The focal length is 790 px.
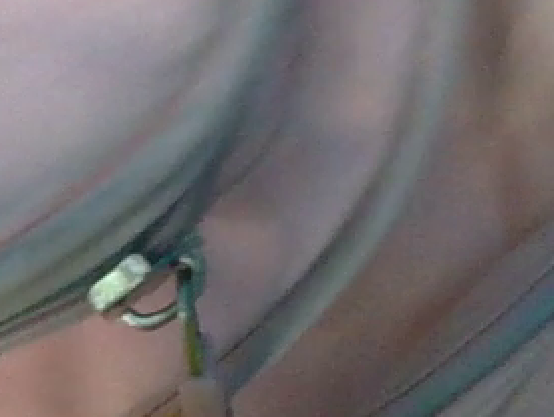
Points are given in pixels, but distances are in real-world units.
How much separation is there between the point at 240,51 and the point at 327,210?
0.125 ft

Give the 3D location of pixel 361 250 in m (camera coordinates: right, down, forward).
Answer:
(0.017, 0.009, 0.167)

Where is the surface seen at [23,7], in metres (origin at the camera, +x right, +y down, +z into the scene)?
(-0.054, -0.043, 0.163)

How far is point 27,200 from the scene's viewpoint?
160 millimetres

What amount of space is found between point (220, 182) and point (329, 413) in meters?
0.052

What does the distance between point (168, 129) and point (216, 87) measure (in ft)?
0.044

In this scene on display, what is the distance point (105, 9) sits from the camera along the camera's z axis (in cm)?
16.4

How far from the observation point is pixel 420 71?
169 millimetres

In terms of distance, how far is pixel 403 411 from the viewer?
162 millimetres

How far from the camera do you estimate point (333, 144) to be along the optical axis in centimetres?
16.8

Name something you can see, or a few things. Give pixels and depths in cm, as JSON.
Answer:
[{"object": "metal slider", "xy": [146, 285], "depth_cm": 16.0}]

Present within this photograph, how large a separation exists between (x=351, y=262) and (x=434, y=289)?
0.018 metres

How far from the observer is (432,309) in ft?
0.547

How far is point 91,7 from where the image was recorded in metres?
0.164

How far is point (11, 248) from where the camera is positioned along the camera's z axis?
6.23 inches
